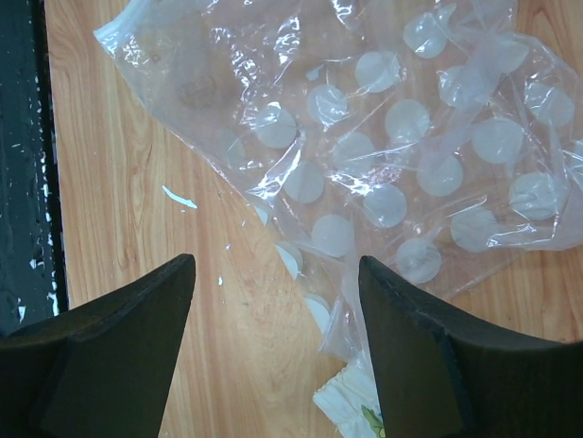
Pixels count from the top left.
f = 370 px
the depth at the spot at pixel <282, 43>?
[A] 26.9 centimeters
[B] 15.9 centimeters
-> A
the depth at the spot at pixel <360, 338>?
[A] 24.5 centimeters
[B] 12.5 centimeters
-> A
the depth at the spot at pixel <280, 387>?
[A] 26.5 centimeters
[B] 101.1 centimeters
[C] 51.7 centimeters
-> A
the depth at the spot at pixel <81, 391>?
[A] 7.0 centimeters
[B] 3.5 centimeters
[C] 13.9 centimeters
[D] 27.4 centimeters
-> A
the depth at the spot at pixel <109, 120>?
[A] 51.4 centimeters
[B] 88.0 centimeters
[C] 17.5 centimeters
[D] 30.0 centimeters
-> D
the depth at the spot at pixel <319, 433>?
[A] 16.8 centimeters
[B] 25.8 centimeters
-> B
